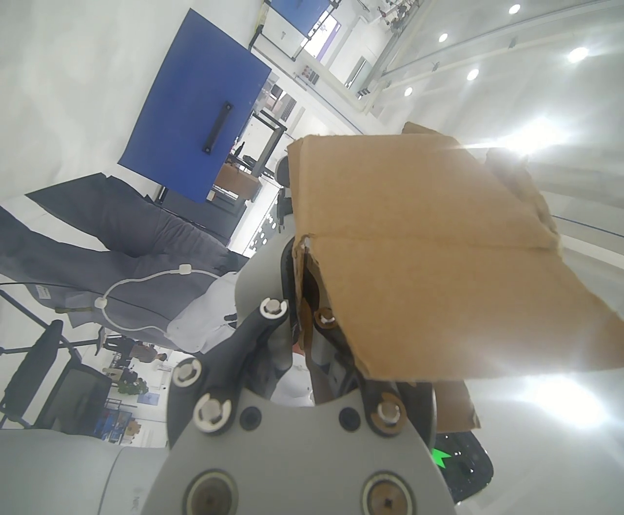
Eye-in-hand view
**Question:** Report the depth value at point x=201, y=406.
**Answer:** 6.1 centimeters

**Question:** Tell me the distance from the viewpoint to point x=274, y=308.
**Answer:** 8.7 centimeters

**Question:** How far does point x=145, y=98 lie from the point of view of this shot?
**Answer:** 44.7 centimeters

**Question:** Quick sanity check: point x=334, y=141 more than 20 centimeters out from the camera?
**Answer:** no

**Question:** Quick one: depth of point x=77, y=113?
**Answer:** 27.4 centimeters

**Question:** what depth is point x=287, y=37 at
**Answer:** 489.9 centimeters

